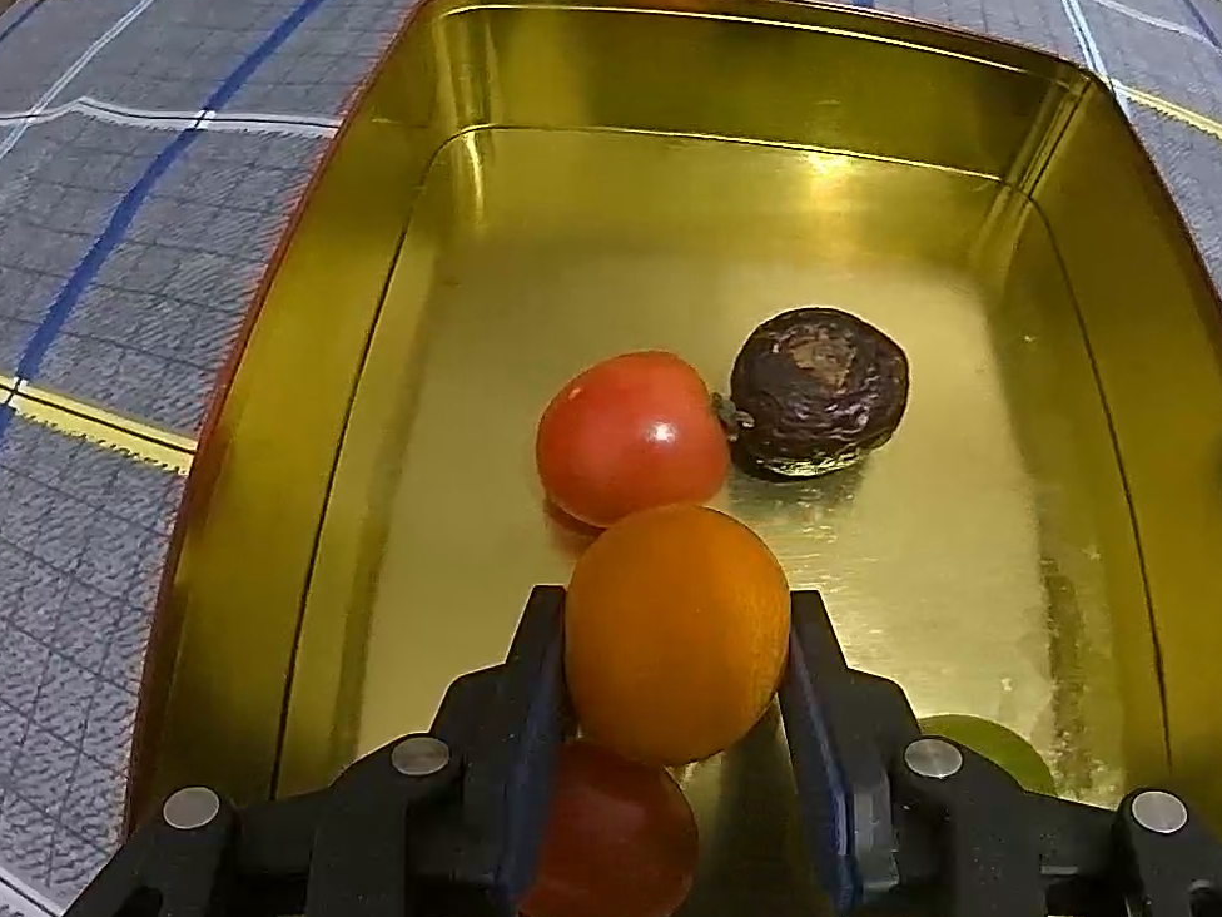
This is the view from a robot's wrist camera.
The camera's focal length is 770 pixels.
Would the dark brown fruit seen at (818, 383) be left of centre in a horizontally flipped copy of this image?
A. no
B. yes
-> B. yes
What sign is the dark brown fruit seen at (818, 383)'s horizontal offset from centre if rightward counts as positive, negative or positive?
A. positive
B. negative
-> A. positive
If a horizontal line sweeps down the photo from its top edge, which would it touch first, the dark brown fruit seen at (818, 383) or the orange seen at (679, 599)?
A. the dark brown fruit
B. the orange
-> A. the dark brown fruit
